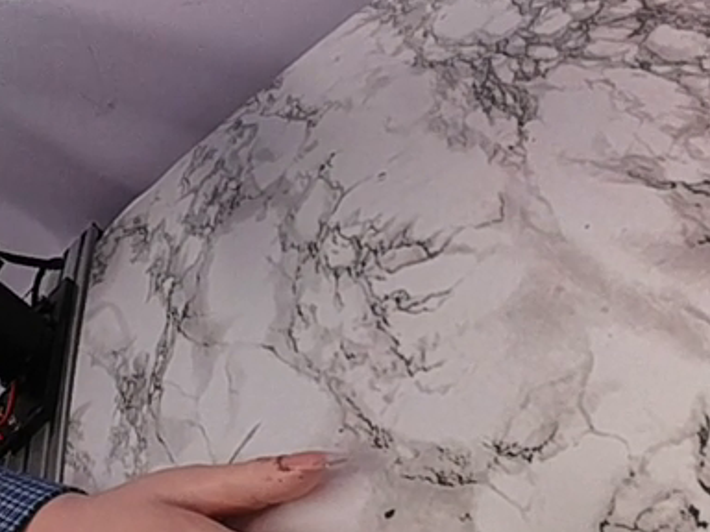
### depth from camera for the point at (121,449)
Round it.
29 cm

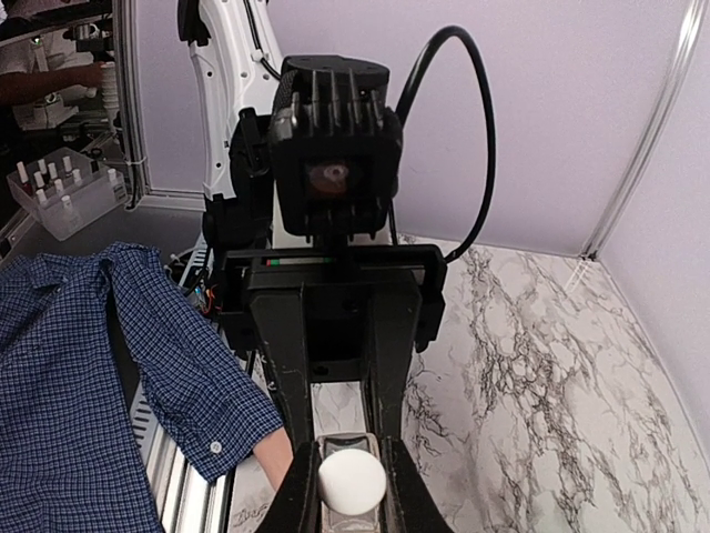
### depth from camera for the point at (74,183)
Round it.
60 cm

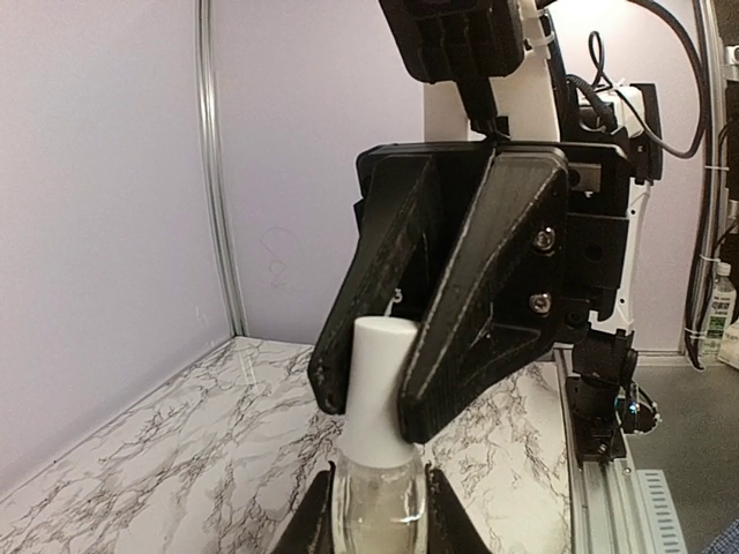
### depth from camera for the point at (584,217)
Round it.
11 cm

